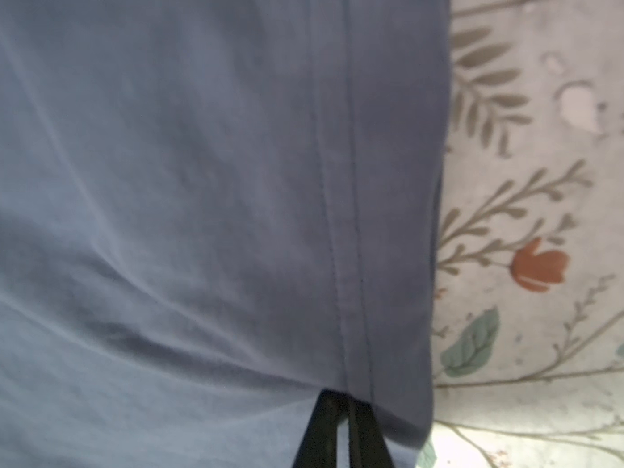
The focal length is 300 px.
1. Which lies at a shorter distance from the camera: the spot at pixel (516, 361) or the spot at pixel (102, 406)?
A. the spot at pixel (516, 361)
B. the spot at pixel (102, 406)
A
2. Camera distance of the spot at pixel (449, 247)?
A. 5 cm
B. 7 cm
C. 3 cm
B
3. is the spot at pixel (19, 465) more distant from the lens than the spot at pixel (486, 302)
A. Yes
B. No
A
